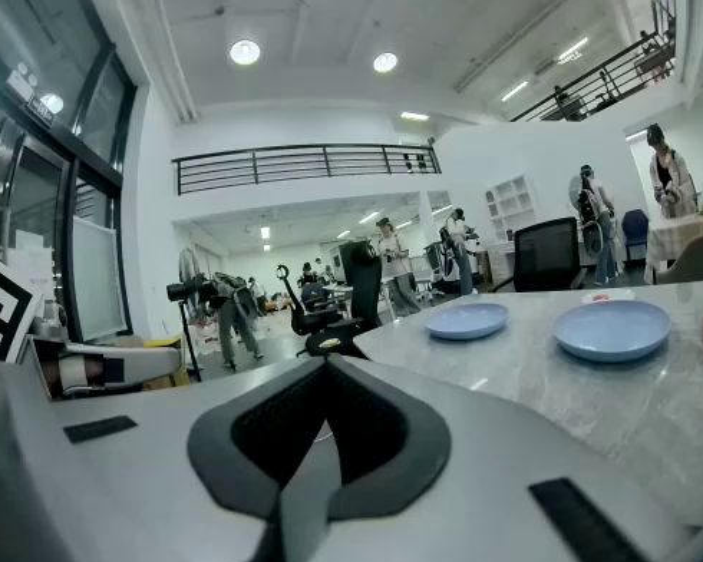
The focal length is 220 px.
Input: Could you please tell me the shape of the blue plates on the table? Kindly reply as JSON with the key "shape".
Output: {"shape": "round"}
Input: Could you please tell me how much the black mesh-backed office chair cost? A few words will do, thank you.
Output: Can't tell from the photo.
Input: Range to the spot at pixel column 375, row 318? In meters, please.
Output: About 1.51 m.
Input: Tell me the distance from the viewpoint to the spot at pixel column 313, row 326. In meters, please.
Output: About 2.28 m.
Input: Could you work out the distance between the spot at pixel column 214, row 132 and the blue plates at column 469, row 323? In meters, please.
Output: About 5.01 m.
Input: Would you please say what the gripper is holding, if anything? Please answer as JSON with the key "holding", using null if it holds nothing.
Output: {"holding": null}
Input: Tell me the distance from the viewpoint to the spot at pixel column 333, row 189. In meters, please.
Output: About 3.87 m.
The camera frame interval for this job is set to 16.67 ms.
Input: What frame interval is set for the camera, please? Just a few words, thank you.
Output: 16.67 ms
